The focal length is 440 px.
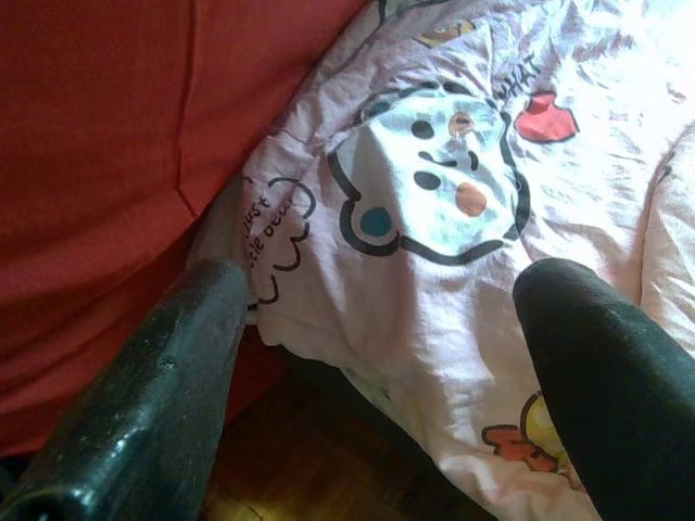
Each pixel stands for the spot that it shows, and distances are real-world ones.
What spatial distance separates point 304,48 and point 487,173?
0.22 metres

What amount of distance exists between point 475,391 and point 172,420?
271mm

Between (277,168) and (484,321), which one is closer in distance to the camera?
(484,321)

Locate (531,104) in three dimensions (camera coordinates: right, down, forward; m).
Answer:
(0.166, -0.140, 0.397)

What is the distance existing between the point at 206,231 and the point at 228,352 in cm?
40.1

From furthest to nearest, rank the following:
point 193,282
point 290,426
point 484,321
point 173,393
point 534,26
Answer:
point 290,426 → point 534,26 → point 484,321 → point 193,282 → point 173,393

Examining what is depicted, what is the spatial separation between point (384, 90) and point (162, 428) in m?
0.40

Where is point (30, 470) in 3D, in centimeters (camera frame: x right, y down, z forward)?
(-3.7, 2.5, 5.1)

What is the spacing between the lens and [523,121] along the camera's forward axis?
388 mm

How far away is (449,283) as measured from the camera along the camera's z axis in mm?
310

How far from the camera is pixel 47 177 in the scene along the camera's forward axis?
9.04 inches

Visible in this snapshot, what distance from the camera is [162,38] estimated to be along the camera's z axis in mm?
242

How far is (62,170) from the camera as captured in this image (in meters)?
0.23

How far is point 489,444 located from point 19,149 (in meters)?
0.32

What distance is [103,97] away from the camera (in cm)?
23.1

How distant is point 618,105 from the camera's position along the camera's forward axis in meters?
0.40

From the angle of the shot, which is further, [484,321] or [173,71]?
[484,321]

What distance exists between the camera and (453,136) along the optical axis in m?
0.37

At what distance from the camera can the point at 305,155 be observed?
0.40 metres

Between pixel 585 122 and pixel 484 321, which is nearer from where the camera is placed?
pixel 484 321

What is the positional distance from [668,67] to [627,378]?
1.628 ft

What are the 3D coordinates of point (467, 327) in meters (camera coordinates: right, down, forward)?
(0.083, 0.047, 0.306)

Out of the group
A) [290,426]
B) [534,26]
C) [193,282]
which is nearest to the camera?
[193,282]
